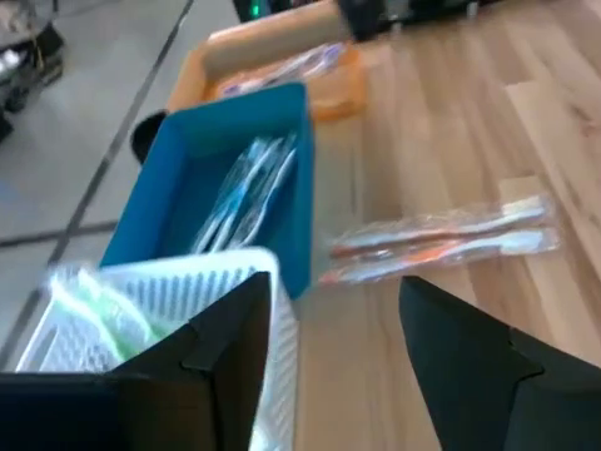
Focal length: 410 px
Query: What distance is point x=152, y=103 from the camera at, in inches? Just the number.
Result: 105
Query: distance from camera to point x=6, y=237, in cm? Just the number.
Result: 216
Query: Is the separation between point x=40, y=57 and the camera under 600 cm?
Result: Yes
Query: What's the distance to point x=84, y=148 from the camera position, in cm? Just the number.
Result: 255
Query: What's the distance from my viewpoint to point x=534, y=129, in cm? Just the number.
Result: 40
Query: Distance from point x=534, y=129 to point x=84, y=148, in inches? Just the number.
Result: 106
